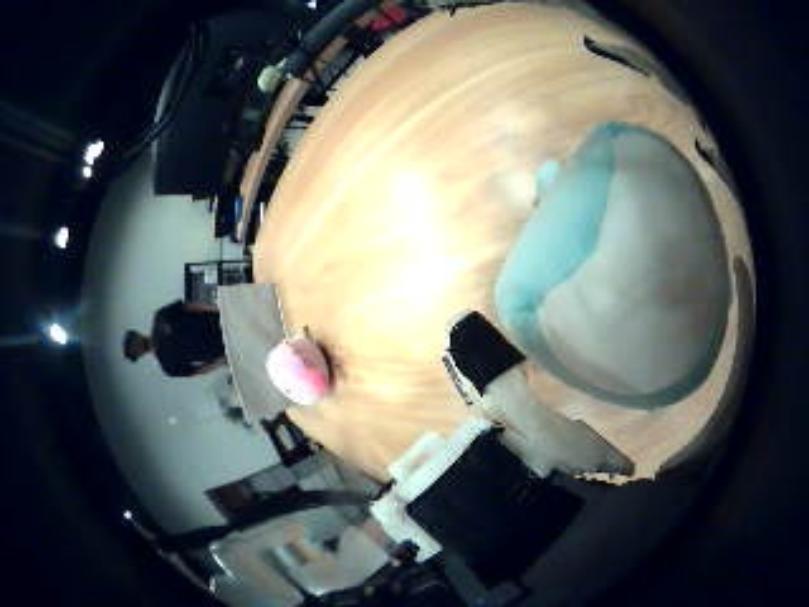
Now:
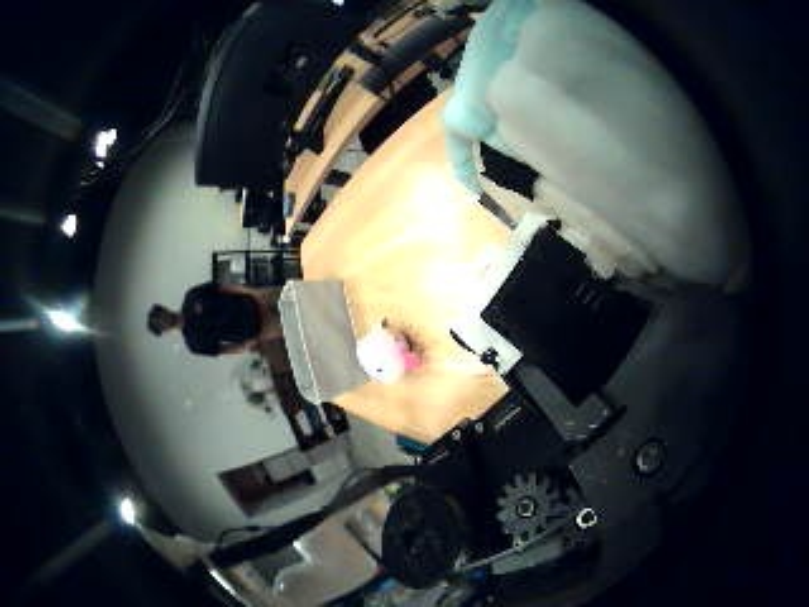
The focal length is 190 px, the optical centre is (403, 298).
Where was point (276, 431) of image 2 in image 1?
[258, 446]
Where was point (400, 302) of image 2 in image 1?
[314, 304]
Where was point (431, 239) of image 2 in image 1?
[334, 219]
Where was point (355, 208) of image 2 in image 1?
[283, 202]
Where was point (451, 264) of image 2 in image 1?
[352, 247]
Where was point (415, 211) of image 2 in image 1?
[323, 190]
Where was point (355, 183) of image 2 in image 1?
[285, 175]
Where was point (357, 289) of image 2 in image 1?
[285, 293]
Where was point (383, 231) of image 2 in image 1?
[299, 221]
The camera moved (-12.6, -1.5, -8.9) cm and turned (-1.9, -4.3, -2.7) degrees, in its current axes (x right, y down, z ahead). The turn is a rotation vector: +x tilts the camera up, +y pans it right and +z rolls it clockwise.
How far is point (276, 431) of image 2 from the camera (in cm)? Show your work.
Match in image 1: (258, 446)
Lens distortion: too large to triangulate
Depth ≈ 191.2 cm
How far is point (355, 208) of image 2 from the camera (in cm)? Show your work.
Match in image 1: (283, 202)
Lens distortion: too large to triangulate
Depth ≈ 50.2 cm
